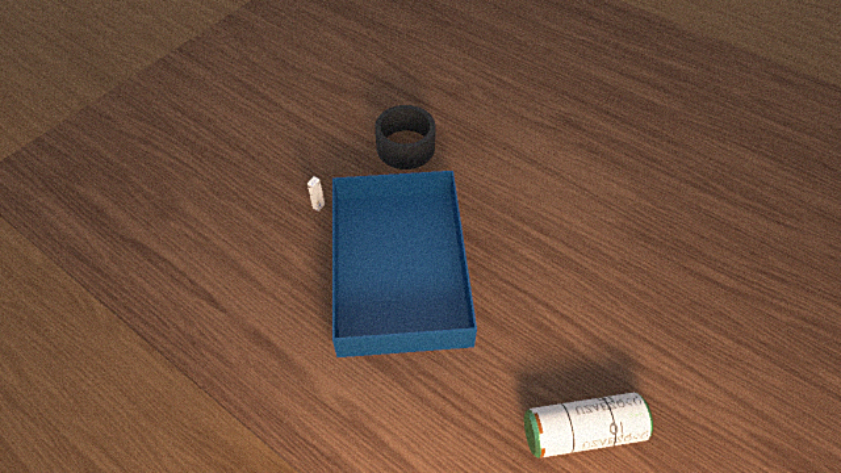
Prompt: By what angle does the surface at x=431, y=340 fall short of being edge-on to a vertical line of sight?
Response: 0°

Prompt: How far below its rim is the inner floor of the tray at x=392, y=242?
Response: 4.7 cm

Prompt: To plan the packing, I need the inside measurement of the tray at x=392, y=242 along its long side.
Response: 25.0 cm

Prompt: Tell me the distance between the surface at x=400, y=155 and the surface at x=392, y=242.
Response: 14.4 cm

